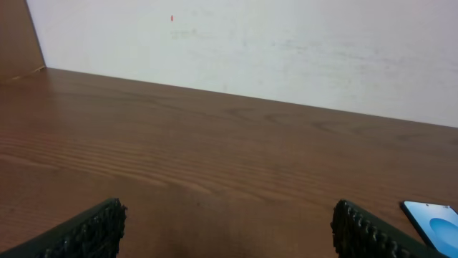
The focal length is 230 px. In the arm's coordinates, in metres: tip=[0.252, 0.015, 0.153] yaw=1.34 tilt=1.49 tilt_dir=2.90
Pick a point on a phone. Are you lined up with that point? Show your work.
Phone: pixel (433, 218)
Going straight down, the gripper lands: below the picture
Gap right in the picture ~ 0.302 m
Gap up in the picture ~ 0.146 m
Picture right, in the arm's axes = (cos(yaw), sin(yaw)) = (cos(1.34), sin(1.34)) = (0.229, 0.973)
Picture up, in the arm's axes = (-sin(yaw), cos(yaw)) = (-0.973, 0.229)
Move = gap right * picture right + gap up * picture up = 0.302 * (0.229, 0.973) + 0.146 * (-0.973, 0.229) = (-0.073, 0.327) m
Goal = tip + move = (0.252, 0.015) + (-0.073, 0.327) = (0.179, 0.342) m
Length of the move = sqrt((-0.073)**2 + 0.327**2) = 0.335 m
Lined up (within 0.02 m)? 0.335 >= 0.02, so no
